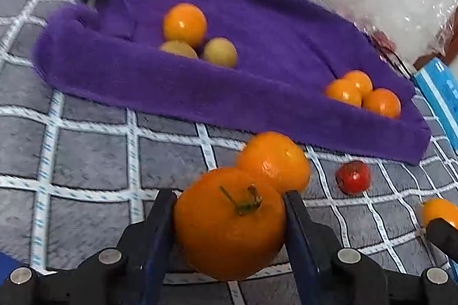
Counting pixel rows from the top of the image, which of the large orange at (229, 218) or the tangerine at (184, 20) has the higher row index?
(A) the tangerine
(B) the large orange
B
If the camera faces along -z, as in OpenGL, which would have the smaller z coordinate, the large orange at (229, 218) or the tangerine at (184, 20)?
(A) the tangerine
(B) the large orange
A
